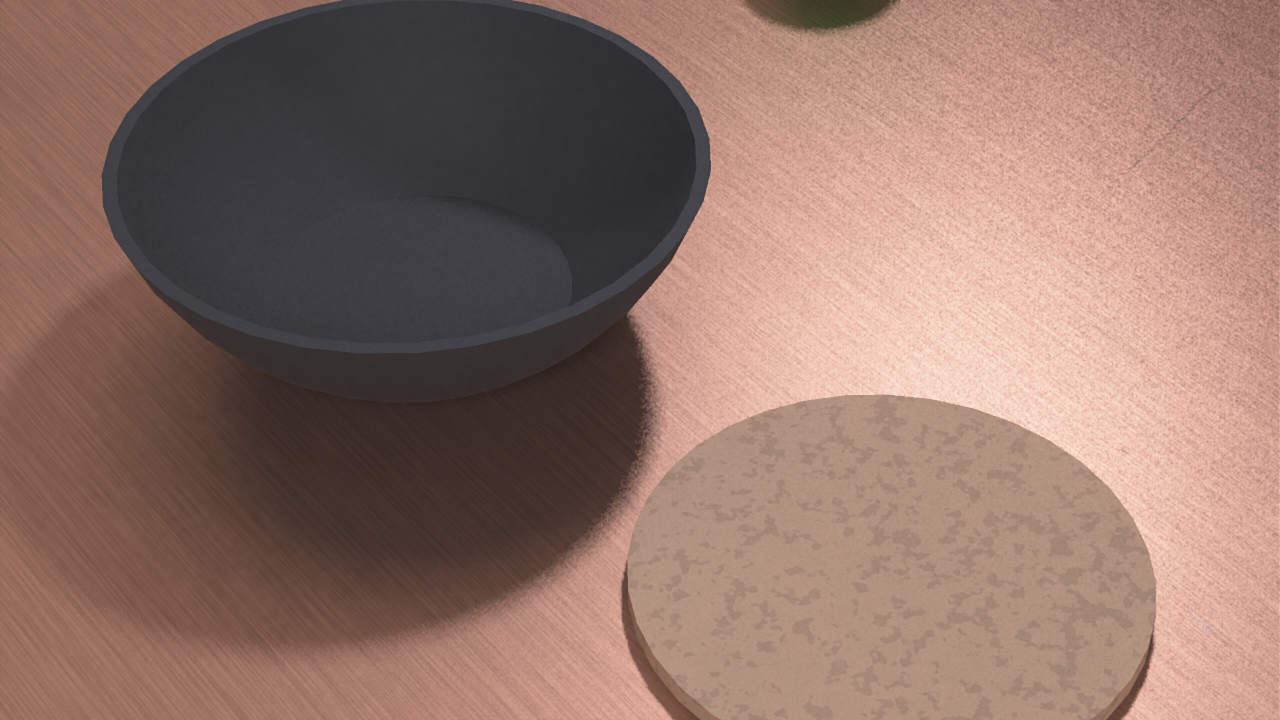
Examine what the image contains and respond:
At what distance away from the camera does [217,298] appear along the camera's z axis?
1.673 ft

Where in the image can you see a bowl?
(407, 192)

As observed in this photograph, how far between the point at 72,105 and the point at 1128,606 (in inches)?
10.99

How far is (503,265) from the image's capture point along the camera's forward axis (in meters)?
0.531

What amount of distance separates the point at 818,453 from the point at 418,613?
86mm

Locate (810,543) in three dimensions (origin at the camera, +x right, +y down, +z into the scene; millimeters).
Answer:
(32, 35, 467)

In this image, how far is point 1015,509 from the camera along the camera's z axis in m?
0.474

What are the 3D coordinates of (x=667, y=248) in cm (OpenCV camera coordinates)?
(0.5, -2.2, 48.0)

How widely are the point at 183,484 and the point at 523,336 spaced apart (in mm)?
78

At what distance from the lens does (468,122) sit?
551 millimetres

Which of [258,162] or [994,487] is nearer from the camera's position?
[994,487]

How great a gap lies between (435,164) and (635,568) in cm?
12.9

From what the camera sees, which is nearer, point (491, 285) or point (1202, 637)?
point (1202, 637)

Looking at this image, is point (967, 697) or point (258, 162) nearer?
point (967, 697)

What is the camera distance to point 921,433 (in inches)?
19.31

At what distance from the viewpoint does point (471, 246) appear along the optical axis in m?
0.536

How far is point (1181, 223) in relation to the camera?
549mm

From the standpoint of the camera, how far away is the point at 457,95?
55.1cm
